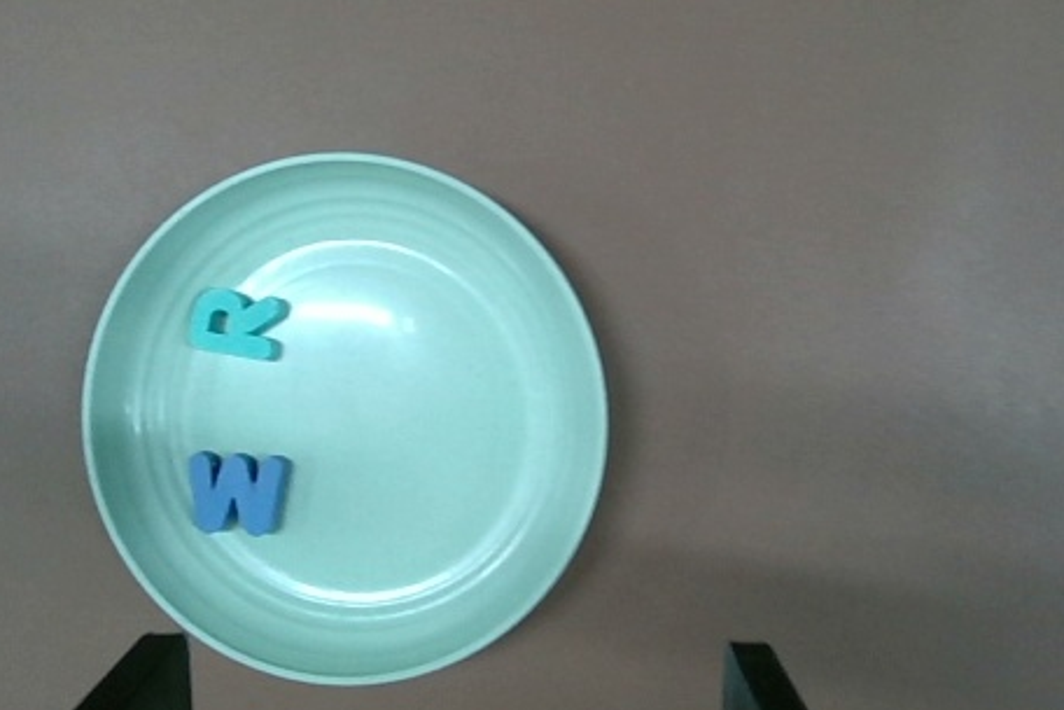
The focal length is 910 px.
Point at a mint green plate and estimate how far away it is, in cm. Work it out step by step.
Pixel: (432, 393)
Edge pixels: (344, 155), (344, 683)
Size in the image = 683 - 155 = 528 px
Real size ≈ 20.0 cm
Distance = focal length · real size / size in the image = 910 · 20.0 / 528 = 34.5 cm
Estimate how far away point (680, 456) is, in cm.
35.6
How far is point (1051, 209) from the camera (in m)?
0.346
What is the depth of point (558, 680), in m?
0.361
